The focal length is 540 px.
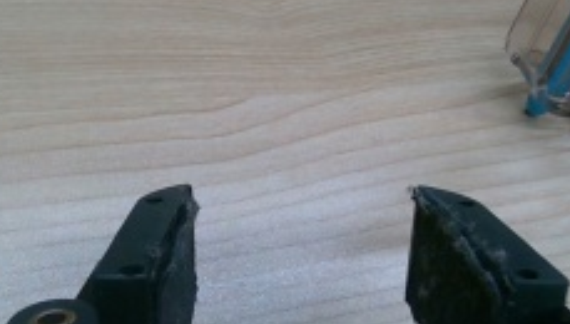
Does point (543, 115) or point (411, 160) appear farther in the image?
point (543, 115)

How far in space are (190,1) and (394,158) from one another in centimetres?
8.9

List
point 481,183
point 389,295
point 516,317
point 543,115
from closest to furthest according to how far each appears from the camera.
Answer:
point 516,317 → point 389,295 → point 481,183 → point 543,115

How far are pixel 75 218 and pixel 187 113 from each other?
0.045 m

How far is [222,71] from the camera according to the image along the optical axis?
171 mm

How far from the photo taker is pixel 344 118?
16.8 cm

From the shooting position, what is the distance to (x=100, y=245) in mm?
128

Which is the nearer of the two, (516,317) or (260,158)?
(516,317)

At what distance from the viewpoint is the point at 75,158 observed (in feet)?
0.464

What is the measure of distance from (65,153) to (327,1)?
11.0cm

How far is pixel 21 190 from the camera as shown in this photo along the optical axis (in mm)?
132

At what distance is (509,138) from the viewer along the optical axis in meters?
0.175

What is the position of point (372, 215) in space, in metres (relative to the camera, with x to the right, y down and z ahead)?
(0.023, 0.015, 0.147)

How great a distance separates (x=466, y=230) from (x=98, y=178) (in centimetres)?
9.4

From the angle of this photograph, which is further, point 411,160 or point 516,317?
point 411,160

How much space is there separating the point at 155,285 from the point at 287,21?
0.137m

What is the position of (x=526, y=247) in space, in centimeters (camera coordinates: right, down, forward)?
(3.6, 1.3, 8.2)

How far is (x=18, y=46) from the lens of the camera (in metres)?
0.162

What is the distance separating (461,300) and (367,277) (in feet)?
0.176

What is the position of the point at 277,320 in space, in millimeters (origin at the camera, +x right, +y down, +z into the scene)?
(-2, 37, 124)

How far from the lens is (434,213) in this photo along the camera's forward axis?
9.5 centimetres

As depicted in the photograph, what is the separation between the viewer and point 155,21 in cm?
18.0

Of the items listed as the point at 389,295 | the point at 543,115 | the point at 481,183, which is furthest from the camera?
the point at 543,115
